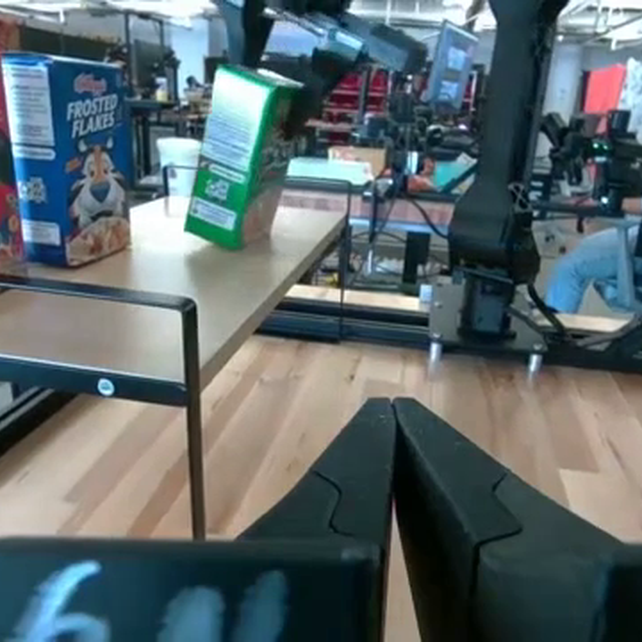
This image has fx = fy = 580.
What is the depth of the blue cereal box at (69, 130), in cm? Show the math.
True size ≈ 11.6 cm
Edges: (61, 58), (85, 260)
Size in pixels = √((85 − 61)² + (260 − 58)²) = 203 px
Distance from the camera = focal length × true size / size in pixels = 580 × 11.6 / 203 = 33.1 cm
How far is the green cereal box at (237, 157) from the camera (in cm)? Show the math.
True size ≈ 6.5 cm
Edges: (202, 150), (286, 167)
Size in pixels = √((286 − 202)² + (167 − 150)²) = 86 px
Distance from the camera = focal length × true size / size in pixels = 580 × 6.5 / 86 = 43.8 cm
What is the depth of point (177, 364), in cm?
24.5
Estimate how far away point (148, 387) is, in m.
0.233
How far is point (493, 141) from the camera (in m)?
0.569
